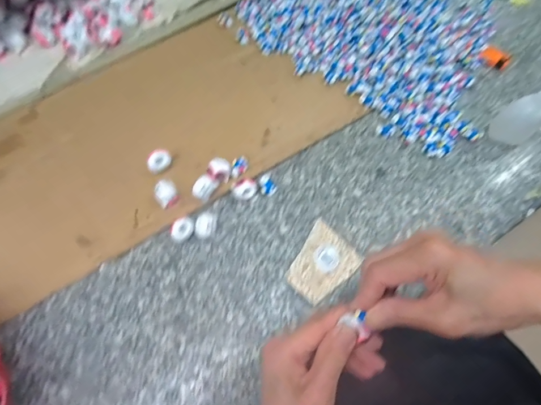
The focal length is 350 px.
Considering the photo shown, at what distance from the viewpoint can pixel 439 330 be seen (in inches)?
9.33

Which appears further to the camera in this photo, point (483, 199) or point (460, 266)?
point (483, 199)

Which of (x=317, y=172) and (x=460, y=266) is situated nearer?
(x=460, y=266)

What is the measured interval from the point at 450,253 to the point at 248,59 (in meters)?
0.368

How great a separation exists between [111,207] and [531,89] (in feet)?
1.861

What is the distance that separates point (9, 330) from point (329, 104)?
425 millimetres

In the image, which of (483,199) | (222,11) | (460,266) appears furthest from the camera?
(222,11)

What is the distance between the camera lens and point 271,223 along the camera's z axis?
38.8 cm

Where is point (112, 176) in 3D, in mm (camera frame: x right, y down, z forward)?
(-180, -30, 400)

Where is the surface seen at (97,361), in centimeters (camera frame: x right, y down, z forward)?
(-16.0, 14.8, 32.7)

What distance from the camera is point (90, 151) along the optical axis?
41.3cm

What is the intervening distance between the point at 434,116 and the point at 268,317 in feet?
1.038

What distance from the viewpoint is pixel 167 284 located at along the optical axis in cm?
35.7

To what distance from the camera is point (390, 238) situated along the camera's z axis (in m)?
0.386

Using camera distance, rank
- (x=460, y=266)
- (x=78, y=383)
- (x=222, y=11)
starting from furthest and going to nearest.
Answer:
(x=222, y=11) → (x=78, y=383) → (x=460, y=266)

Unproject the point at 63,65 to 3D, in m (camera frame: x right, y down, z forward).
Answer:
(-0.262, -0.173, 0.444)

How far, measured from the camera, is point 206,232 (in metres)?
0.362

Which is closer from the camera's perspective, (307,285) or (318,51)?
(307,285)

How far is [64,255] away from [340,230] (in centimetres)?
28.8

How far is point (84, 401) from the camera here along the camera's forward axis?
0.314 metres

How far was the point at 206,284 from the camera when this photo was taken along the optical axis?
35.9 centimetres

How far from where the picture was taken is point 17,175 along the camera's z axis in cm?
39.5

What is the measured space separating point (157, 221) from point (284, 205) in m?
0.139
